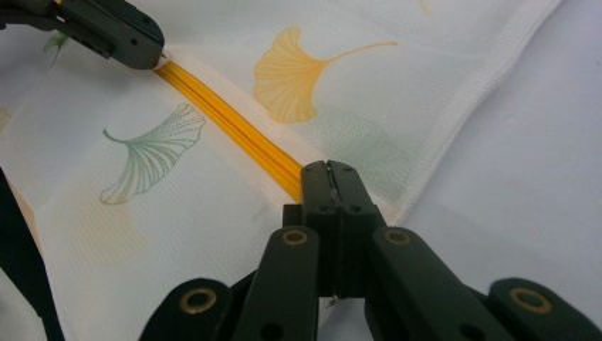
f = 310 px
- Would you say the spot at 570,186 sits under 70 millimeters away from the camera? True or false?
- False.
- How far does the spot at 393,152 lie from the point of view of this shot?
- The depth is 99 millimeters.
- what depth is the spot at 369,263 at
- 68 millimeters.
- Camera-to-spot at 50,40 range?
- I'd say 197 millimeters.
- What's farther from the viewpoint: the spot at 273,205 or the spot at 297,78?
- The spot at 297,78 is further.
